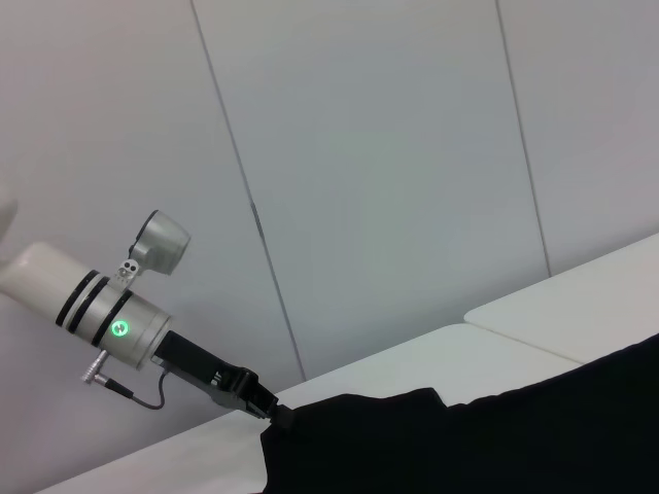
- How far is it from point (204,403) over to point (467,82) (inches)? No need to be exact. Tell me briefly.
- 21 inches or so.
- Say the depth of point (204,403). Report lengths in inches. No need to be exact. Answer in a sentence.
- The camera is 31 inches from point (204,403).
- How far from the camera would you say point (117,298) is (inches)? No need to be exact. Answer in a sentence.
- It's about 21 inches away.
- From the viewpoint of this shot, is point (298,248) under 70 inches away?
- Yep
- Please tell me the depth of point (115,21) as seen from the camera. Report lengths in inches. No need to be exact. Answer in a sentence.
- It's roughly 28 inches from the lens.
